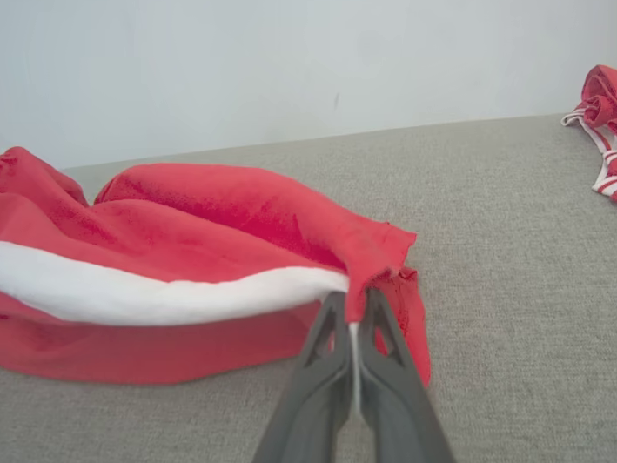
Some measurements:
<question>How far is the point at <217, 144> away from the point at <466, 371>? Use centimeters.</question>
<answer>60.2 centimeters</answer>
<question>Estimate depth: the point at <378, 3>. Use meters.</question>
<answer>0.565 meters</answer>
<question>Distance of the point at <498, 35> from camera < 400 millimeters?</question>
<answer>nope</answer>
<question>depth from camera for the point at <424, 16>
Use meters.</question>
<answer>0.557 meters</answer>
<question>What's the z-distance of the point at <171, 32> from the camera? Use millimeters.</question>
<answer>643 millimeters</answer>
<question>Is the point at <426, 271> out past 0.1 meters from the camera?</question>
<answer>yep</answer>
